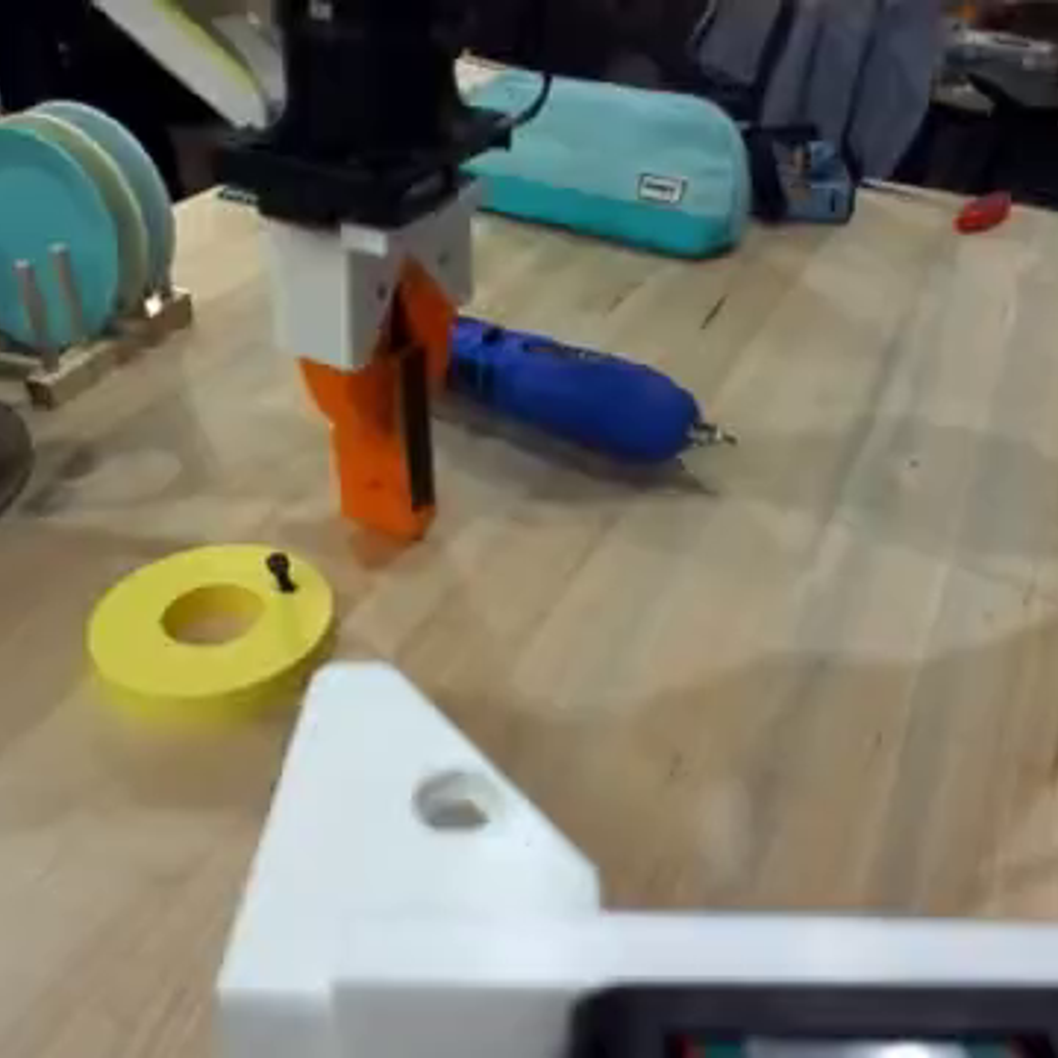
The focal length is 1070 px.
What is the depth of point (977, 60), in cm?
183.3
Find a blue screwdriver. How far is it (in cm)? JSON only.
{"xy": [583, 395], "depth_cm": 51.8}
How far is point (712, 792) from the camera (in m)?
0.36
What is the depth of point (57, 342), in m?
0.57
